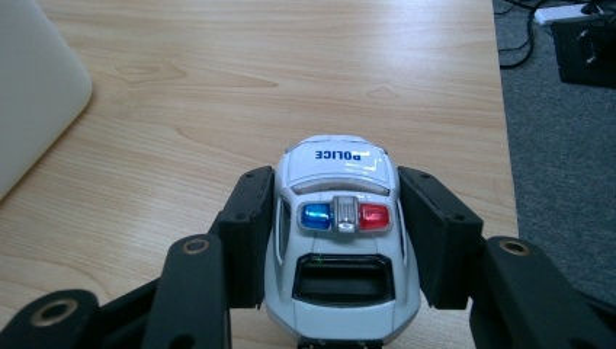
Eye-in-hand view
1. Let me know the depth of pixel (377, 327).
Around 0.068m.
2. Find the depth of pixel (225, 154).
That's 0.197m.
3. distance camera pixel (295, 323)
0.070m, roughly.
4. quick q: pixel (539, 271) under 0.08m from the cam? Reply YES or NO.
YES
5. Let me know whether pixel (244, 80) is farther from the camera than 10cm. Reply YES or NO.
YES
